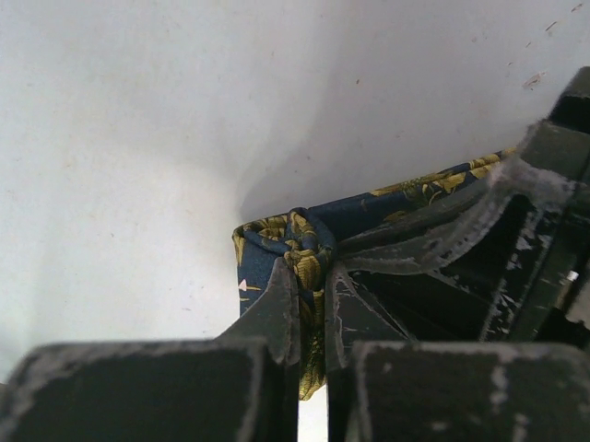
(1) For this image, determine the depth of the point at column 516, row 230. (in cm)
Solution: approx. 7.3 cm
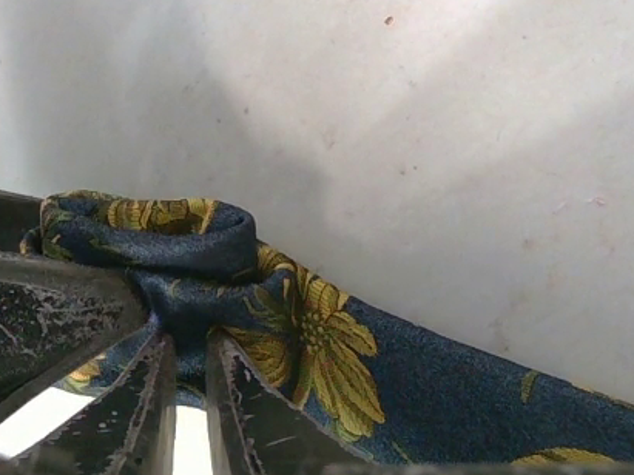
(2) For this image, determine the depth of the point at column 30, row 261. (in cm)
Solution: approx. 12.5 cm
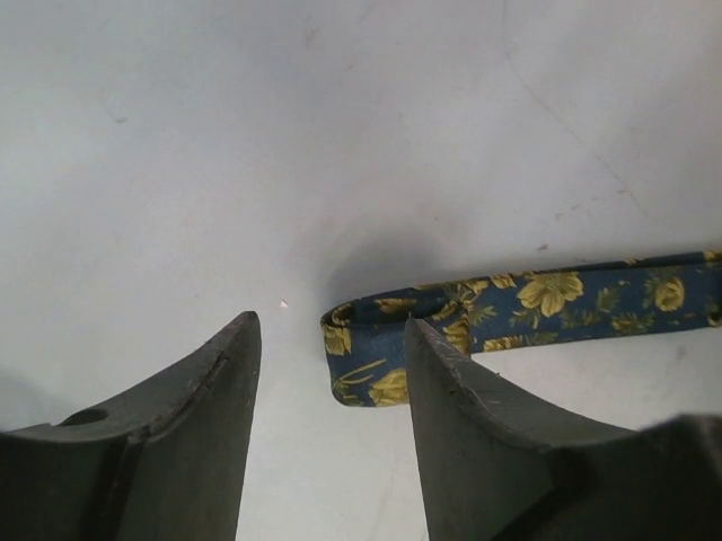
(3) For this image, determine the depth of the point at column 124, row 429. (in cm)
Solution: approx. 6.3 cm
